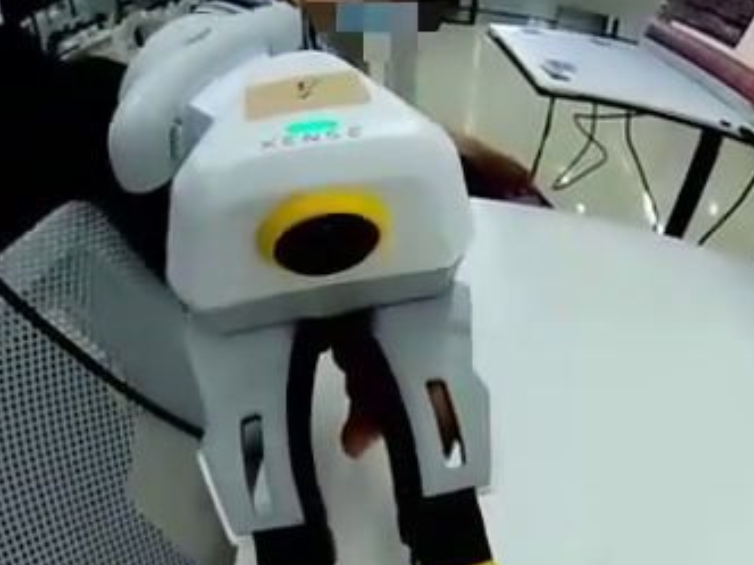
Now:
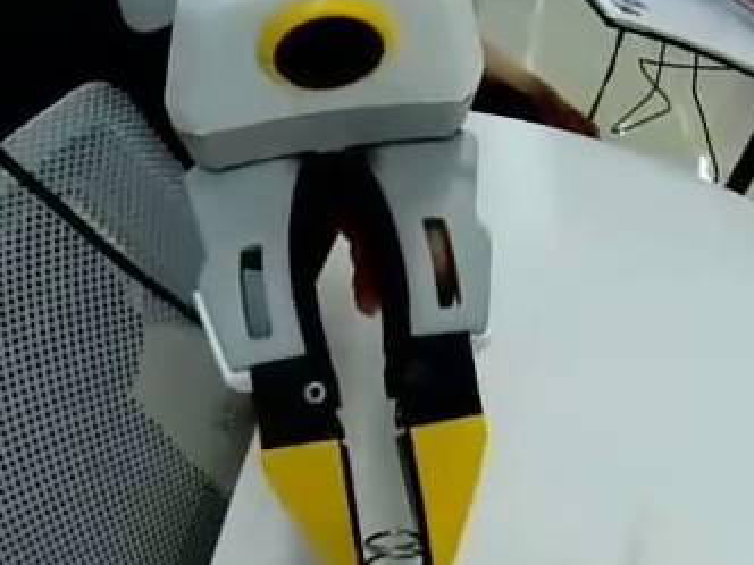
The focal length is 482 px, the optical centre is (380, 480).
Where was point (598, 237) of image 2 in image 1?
[553, 309]
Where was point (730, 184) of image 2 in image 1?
[669, 229]
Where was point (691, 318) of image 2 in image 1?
[644, 375]
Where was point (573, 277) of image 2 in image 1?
[532, 352]
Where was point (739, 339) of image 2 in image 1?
[690, 386]
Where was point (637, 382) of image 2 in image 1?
[596, 442]
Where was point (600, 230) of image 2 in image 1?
[555, 302]
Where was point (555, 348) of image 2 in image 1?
[520, 420]
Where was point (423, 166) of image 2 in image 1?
moved
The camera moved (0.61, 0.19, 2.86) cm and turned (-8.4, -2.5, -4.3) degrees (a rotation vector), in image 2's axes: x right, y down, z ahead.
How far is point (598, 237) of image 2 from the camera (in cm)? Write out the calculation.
Match in image 1: (553, 309)
Lens distortion: too large to triangulate
Depth: about 28.3 cm
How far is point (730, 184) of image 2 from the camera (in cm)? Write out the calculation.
Match in image 1: (669, 229)
Lens distortion: too large to triangulate
Depth: about 48.5 cm
